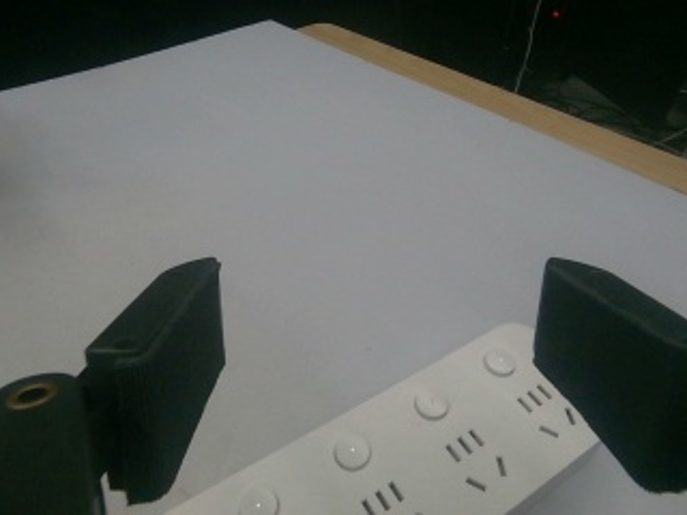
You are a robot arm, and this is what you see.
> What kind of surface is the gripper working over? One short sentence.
It's over a flat, pale tabletop.
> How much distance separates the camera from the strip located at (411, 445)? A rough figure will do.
19 cm
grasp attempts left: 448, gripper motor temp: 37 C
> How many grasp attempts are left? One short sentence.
There are 448 grasp attempts left.
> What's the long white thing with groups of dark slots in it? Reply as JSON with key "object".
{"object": "power strip"}
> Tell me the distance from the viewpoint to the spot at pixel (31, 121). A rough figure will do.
43 cm
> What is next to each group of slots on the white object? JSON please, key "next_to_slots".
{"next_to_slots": "a round white button"}
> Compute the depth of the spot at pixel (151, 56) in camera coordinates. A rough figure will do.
54 cm
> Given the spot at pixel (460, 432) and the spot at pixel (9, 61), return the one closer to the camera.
the spot at pixel (460, 432)
